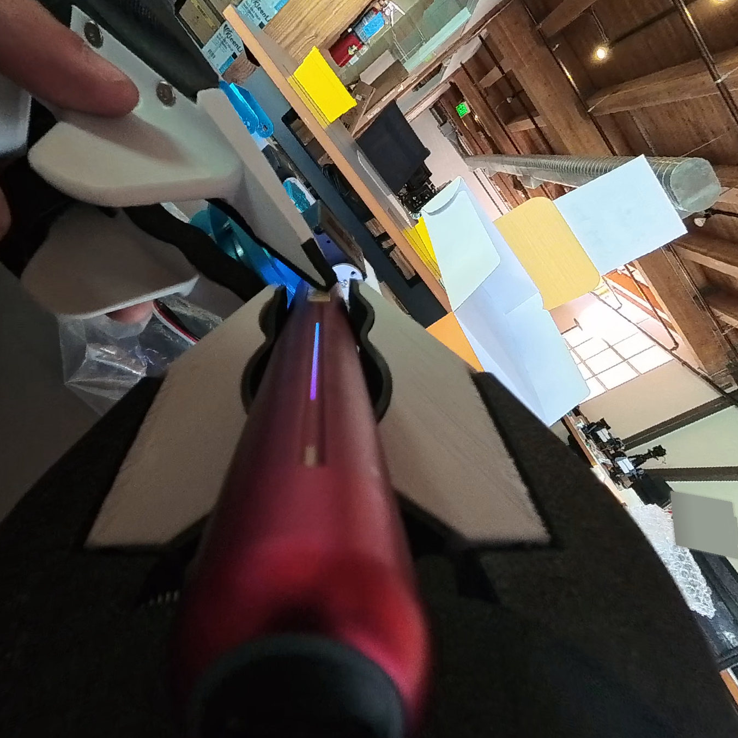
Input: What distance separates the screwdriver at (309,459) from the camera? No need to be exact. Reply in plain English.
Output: From where the picture was taken, the screwdriver at (309,459) is about 6 centimetres away.
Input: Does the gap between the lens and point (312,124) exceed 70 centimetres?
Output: yes
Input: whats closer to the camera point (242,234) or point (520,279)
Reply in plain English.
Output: The nearer to the camera, of point (242,234) and point (520,279), is point (242,234).
